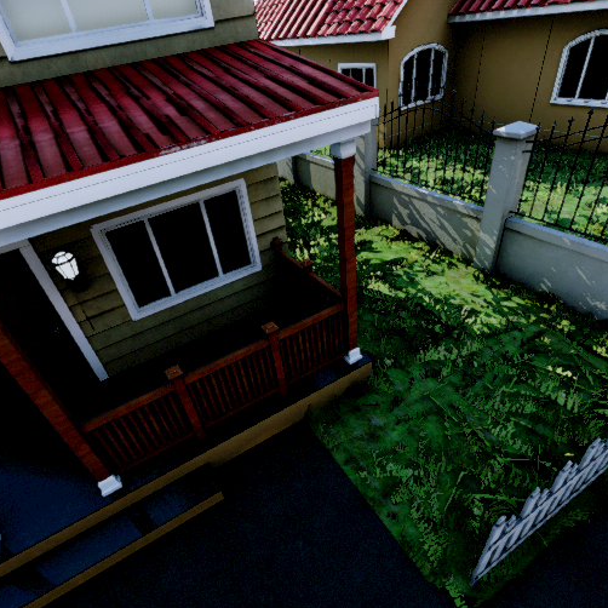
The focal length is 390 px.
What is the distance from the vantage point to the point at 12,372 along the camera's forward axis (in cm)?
287

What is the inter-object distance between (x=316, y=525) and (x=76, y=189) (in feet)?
12.1

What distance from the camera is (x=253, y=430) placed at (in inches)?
178

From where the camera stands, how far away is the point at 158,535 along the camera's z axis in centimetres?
385

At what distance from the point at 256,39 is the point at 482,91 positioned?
11401mm

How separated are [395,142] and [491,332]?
9.87m

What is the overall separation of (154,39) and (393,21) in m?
9.90

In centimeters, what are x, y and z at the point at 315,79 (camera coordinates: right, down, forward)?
(9, -196, 349)

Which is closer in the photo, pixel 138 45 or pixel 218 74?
pixel 218 74

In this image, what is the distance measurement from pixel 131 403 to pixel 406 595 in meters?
3.06

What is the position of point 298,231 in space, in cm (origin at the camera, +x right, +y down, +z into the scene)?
(-15, -168, 921)

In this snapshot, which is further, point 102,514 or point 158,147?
point 102,514

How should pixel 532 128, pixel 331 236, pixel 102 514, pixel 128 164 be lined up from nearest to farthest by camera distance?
pixel 128 164, pixel 102 514, pixel 532 128, pixel 331 236

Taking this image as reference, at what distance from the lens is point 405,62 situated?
12.6 m

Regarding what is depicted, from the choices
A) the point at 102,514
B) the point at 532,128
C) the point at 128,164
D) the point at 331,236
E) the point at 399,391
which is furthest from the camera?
the point at 331,236

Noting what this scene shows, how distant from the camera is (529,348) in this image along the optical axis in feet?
18.4

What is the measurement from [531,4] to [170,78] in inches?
450

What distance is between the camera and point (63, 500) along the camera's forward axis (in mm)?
3877

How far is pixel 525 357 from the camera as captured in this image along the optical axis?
17.8 feet

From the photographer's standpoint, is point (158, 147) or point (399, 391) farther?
point (399, 391)

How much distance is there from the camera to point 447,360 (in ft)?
17.5

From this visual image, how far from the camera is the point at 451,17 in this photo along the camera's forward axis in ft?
41.3

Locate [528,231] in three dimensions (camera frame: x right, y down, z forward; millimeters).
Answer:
(3456, -1098, 6266)
